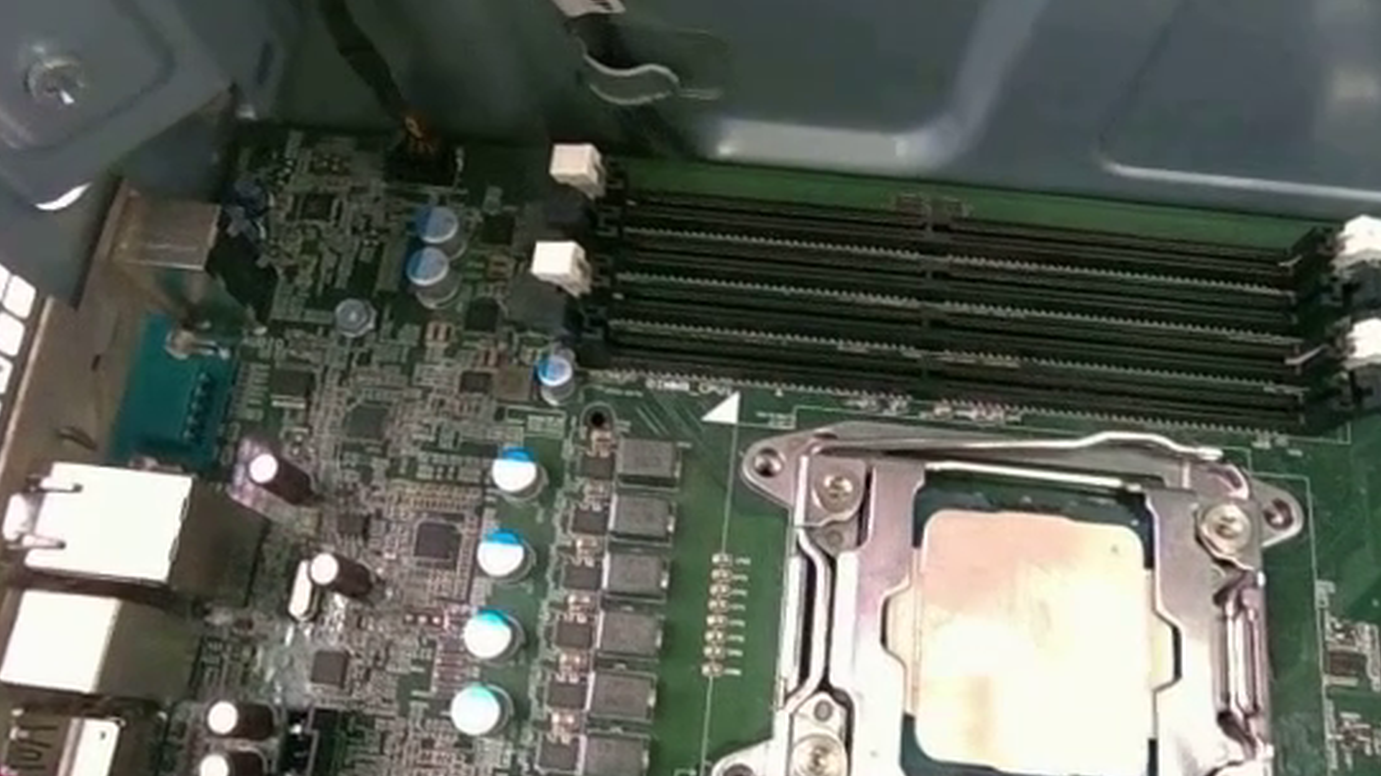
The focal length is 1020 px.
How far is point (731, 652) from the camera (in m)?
0.177
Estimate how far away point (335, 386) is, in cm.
19.1
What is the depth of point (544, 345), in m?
0.193
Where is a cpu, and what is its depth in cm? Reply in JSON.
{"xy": [1032, 641], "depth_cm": 17.0}
